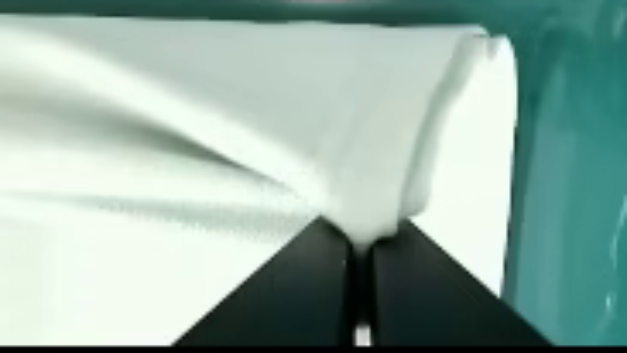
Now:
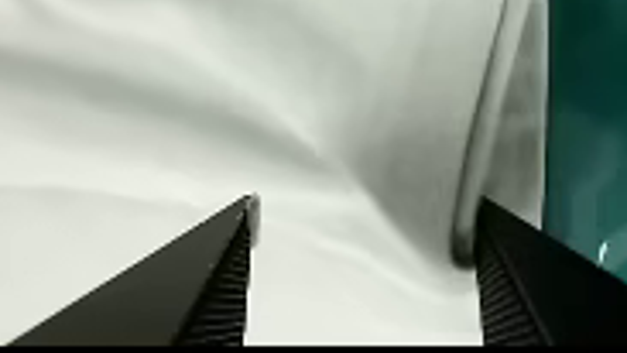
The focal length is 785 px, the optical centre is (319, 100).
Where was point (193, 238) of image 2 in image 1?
on the gripper
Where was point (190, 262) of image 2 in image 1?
on the gripper
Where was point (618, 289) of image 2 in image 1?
on the gripper
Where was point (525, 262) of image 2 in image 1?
on the gripper
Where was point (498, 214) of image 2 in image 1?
on the gripper
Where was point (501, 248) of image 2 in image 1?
on the gripper
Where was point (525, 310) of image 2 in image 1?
on the gripper
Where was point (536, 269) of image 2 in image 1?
on the gripper
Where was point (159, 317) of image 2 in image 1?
on the gripper
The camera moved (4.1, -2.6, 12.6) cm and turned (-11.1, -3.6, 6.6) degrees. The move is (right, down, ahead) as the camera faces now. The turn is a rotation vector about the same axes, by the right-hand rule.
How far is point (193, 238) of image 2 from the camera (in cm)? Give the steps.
Match in image 1: it moves with the camera, so can't triangulate
Estimated depth ≈ 13.9 cm
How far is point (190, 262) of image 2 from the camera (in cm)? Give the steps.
Match in image 1: it moves with the camera, so can't triangulate
Estimated depth ≈ 12.9 cm
